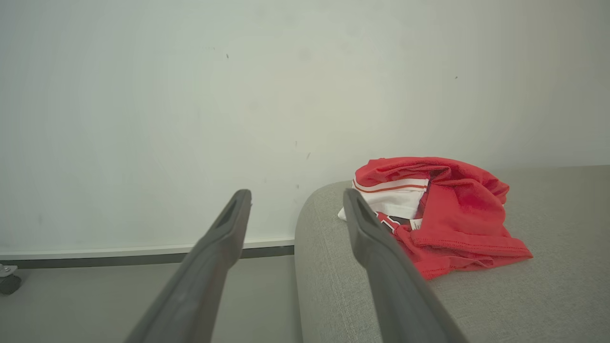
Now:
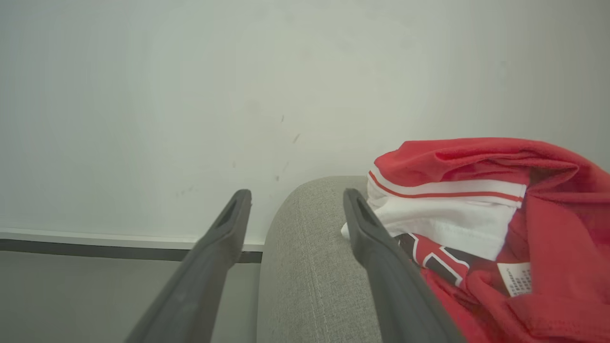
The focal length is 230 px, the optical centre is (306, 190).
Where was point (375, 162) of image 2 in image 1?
[355, 172]
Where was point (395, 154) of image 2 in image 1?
[365, 167]
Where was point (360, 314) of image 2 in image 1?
[348, 253]
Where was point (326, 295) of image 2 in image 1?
[332, 248]
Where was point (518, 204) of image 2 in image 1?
[424, 189]
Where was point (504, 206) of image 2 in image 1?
[416, 191]
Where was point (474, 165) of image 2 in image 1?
[398, 172]
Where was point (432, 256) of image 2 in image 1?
[383, 221]
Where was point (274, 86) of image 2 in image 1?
[287, 125]
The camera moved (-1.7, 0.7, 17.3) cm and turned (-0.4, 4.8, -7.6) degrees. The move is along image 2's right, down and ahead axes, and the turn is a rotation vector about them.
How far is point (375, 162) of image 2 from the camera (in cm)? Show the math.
Match in image 1: (355, 172)
Lens distortion: small
With the camera's turn undone = (355, 172) rotated by (0.4, -4.8, 7.6) degrees = (337, 176)
Disparity in x = 337 - 375 = -38 px
Pixels from centre = 337 - 306 = 31 px
Depth = (focal length × move right - pixels from centre × move ahead) / disparity = (230 × (-1.7) - 31 × 17.3) / (-38) = (-391 - 536.3) / (-38) = -927.3 / (-38) = 24.4 cm
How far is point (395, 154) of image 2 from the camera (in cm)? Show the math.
Match in image 1: (365, 167)
Lens distortion: small
With the camera's turn undone = (365, 167) rotated by (0.4, -4.8, 7.6) degrees = (347, 172)
Disparity in x = 347 - 395 = -48 px
Pixels from centre = 347 - 306 = 41 px
Depth = (focal length × move right - pixels from centre × move ahead) / disparity = (230 × (-1.7) - 41 × 17.3) / (-48) = (-391 - 709.3) / (-48) = -1100.3 / (-48) = 22.9 cm
